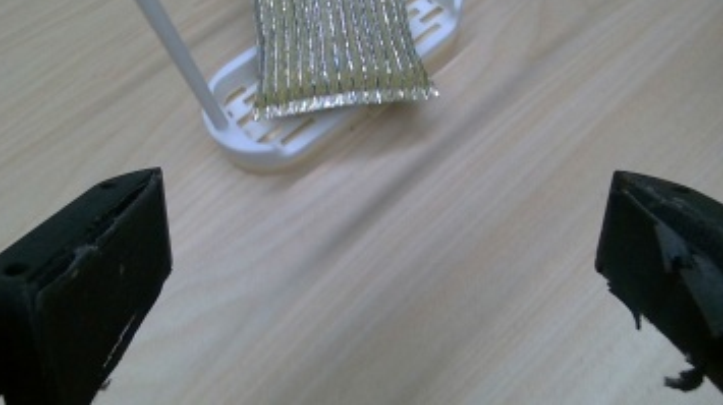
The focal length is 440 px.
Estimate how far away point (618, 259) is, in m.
0.083
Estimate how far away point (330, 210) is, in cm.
22.9
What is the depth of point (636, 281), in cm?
7.9
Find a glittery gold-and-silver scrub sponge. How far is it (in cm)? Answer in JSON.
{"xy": [337, 53], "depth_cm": 23.2}
